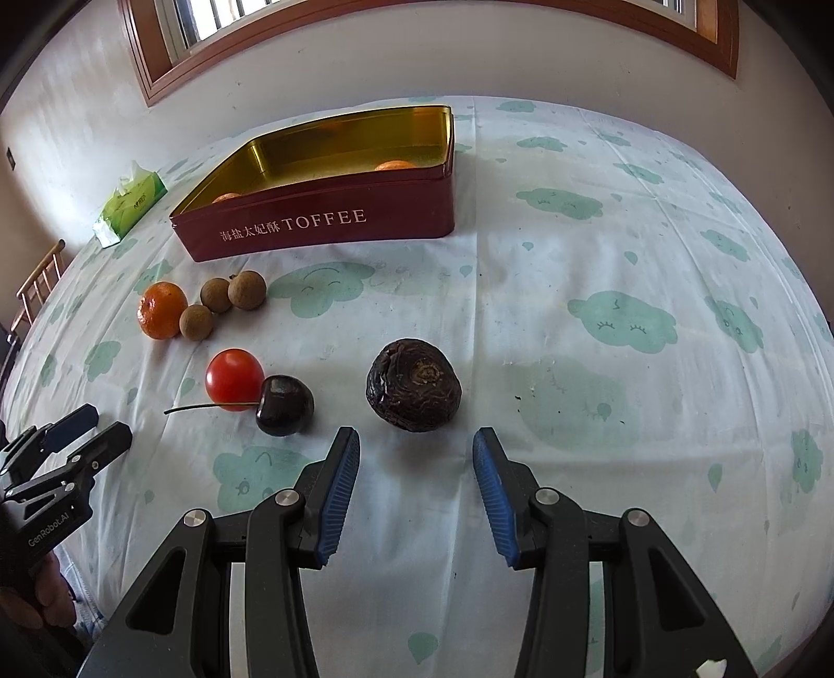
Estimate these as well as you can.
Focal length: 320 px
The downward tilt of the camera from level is 54°.
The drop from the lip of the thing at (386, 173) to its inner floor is 5 cm.
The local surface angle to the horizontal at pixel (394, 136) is 85°.
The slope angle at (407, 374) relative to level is 25°.
